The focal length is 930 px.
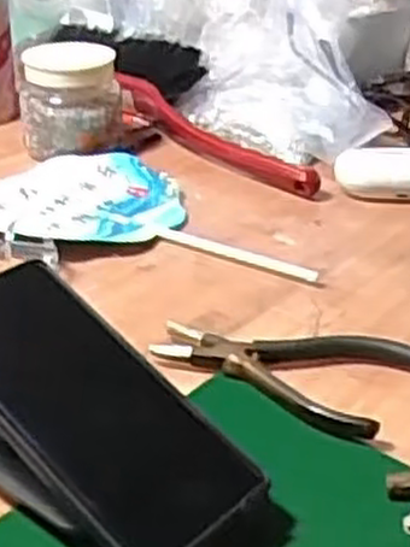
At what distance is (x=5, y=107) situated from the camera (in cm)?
82.7

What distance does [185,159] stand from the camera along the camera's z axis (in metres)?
0.774

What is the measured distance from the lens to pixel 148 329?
1.827ft

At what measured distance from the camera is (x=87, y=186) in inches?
27.93

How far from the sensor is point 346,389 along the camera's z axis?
491 mm

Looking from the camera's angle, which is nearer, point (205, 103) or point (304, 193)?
point (304, 193)

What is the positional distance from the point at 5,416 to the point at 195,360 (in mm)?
136

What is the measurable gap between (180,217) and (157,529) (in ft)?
1.082

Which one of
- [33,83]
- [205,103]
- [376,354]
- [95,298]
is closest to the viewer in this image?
[376,354]

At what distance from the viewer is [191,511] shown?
0.382m

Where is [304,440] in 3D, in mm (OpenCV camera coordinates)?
(49, 81, 457)

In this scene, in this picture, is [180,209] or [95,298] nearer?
[95,298]

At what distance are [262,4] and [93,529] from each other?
1.896ft

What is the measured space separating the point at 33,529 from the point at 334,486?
0.444 feet

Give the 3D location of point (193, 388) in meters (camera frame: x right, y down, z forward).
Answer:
(-0.006, 0.061, 0.501)

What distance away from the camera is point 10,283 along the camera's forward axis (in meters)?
0.446

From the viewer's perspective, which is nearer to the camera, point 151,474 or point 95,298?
point 151,474

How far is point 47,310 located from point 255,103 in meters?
0.401

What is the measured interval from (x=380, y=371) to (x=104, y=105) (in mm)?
355

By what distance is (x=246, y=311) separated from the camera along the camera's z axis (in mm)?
559

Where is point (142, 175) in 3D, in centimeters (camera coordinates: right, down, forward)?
(-4.8, -7.6, 71.7)

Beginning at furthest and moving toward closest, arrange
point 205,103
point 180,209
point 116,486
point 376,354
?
point 205,103, point 180,209, point 376,354, point 116,486

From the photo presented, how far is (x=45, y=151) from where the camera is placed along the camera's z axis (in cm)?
75.6
